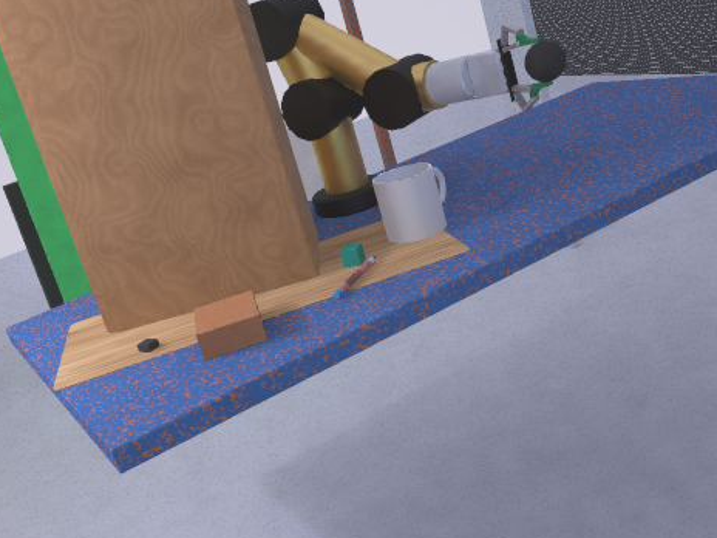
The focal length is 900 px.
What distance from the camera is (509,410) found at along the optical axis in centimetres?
206.7

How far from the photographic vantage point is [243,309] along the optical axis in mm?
1113

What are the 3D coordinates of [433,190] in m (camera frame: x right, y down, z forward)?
(0.107, -0.113, 1.305)

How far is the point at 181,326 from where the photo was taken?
123.0cm

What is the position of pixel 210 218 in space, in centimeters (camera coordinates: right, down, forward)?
(-20.6, -7.0, 123.9)

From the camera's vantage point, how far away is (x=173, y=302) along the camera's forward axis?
1.273 metres

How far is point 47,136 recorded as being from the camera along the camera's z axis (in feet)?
3.908

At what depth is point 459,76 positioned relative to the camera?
139.1 centimetres

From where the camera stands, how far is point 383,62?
148.2 cm

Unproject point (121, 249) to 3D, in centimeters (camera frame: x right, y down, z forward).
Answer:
(-33.4, -2.7, 124.5)

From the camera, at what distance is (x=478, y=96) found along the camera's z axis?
1404mm

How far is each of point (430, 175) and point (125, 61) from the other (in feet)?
1.491

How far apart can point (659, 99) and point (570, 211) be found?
60.3 cm

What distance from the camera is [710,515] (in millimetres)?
1568

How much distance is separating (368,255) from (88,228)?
39.9cm

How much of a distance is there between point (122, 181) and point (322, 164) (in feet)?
1.439
